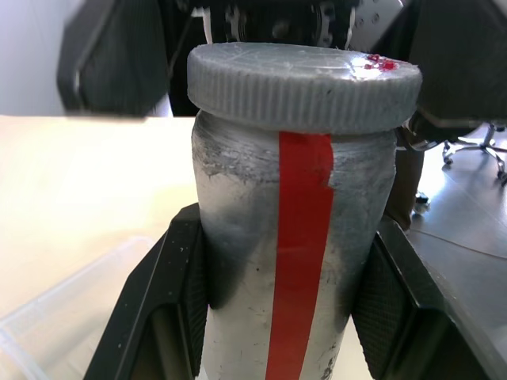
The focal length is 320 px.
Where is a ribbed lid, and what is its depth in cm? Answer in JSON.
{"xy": [270, 86], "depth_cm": 5.2}
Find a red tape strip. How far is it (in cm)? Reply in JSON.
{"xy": [305, 153], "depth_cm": 5.6}
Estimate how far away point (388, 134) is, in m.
0.061
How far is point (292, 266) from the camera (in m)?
0.064
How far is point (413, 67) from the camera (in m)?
0.062
